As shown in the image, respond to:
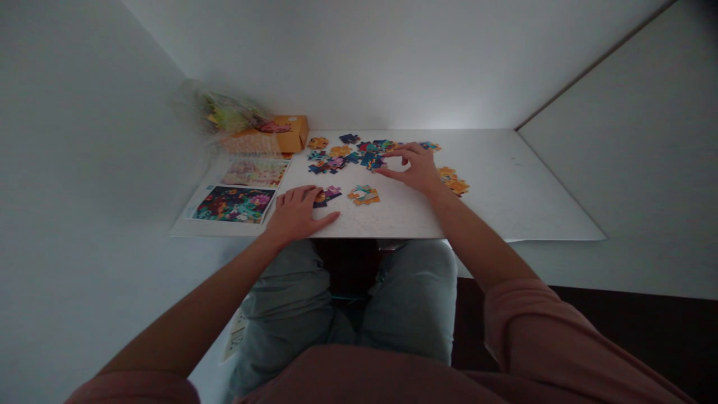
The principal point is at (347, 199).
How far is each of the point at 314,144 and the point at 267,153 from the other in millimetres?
135

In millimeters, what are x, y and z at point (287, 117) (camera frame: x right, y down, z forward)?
(-173, -313, 498)

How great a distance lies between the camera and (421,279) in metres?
0.38

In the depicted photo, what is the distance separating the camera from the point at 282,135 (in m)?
0.46

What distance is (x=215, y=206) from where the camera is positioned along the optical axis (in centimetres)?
39.9

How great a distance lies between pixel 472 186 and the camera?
420mm

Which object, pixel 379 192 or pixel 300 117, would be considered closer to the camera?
pixel 379 192

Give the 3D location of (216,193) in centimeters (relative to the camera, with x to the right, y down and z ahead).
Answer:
(-32.0, -2.0, 42.2)

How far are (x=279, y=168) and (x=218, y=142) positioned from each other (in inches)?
6.28

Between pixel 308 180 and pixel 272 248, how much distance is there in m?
0.22

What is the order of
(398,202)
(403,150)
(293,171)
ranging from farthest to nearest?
(293,171)
(398,202)
(403,150)

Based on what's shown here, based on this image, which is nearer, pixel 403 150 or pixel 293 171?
pixel 403 150

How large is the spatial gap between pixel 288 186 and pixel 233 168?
17.3 cm

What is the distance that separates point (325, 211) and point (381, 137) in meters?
0.35

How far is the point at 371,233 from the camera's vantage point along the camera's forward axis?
0.36 meters

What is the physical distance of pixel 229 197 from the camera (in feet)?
1.35

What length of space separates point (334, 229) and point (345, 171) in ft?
0.66

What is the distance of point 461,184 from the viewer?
1.374 ft

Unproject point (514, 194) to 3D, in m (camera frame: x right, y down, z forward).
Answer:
(0.389, -0.016, 0.403)

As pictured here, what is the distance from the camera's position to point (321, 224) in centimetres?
35.0

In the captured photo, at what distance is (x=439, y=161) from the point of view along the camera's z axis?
0.47 metres

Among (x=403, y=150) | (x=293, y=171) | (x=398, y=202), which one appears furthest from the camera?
(x=293, y=171)

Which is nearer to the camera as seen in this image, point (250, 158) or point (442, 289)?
point (442, 289)
